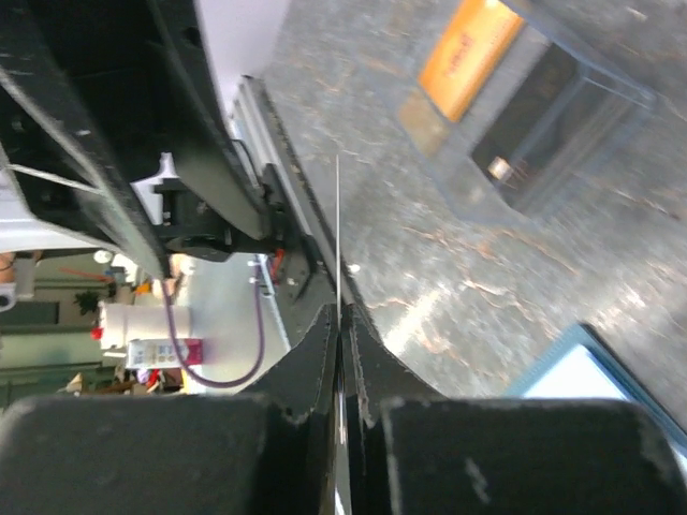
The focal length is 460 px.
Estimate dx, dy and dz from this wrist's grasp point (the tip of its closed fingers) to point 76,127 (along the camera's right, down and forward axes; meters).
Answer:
(-0.087, -0.060, 0.001)

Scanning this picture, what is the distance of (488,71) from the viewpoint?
0.316 metres

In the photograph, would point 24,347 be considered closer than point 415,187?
No

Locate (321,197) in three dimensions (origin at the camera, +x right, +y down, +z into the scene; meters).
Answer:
(-0.024, -0.066, 0.512)

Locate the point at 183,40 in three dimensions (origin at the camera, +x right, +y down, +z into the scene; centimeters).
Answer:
(-6.0, -8.2, 17.4)

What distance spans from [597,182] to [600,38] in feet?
0.261

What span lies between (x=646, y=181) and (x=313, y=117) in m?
0.382

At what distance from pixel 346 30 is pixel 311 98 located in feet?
0.290

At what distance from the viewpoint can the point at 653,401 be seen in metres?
0.219

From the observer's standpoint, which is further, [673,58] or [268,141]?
[268,141]

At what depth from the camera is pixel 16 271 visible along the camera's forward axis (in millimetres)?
851

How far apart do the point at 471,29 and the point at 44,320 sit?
5.805 m

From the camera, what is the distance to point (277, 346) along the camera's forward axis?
586mm

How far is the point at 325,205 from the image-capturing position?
50.2 centimetres

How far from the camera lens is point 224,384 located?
29.42 inches

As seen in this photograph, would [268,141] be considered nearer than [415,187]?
No

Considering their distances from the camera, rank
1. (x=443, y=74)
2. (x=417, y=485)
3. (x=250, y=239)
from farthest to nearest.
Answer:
(x=250, y=239) → (x=443, y=74) → (x=417, y=485)

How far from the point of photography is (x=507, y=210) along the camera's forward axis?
0.299m

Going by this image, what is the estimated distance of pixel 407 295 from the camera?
38.1cm

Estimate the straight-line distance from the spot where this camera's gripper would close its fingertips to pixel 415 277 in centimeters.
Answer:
23.2

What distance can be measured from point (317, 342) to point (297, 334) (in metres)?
0.435

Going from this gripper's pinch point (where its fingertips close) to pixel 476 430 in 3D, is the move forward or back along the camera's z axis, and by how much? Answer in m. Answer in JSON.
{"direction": "back", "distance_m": 0.118}

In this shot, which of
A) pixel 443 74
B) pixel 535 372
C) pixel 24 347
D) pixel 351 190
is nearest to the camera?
pixel 535 372

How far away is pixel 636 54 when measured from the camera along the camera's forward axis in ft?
0.770

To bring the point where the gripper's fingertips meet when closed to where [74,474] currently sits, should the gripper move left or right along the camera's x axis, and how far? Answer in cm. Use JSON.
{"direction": "left", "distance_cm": 1.7}

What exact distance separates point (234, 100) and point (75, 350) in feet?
16.972

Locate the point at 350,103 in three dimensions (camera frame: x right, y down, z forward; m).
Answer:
(0.007, -0.156, 0.471)
